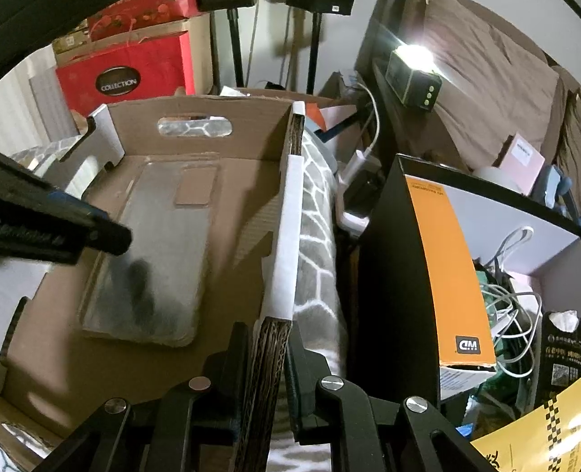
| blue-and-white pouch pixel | blue-and-white pouch not visible |
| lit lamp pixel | column 414, row 77 |
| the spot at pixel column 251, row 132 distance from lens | 0.215 m |
